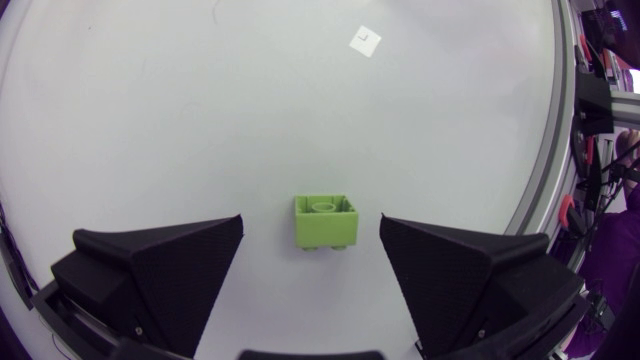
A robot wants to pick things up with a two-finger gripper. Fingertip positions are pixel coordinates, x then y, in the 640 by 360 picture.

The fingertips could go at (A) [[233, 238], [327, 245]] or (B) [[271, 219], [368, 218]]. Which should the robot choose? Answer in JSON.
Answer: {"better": "B", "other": "finger_hits_object"}

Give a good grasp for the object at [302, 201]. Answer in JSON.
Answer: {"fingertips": [[320, 248], [322, 179]]}

